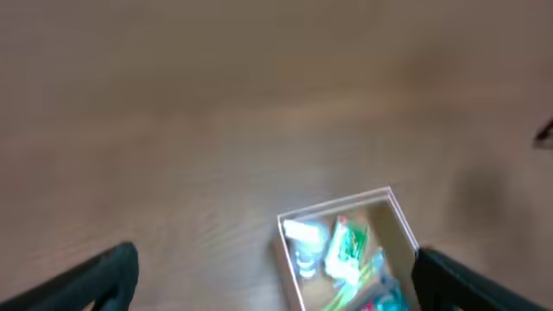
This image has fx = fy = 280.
How broad is the green packet at (348, 243)? Give it in centimetres. Answer in JSON. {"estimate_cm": 5.5}
I'd like the real length of the green packet at (348, 243), please. Give it in centimetres. Answer in JSON. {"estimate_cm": 10.0}
Checking: how far is the green packet at (348, 243) from my camera right now? Give it in centimetres. Answer in JSON. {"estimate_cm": 46.5}
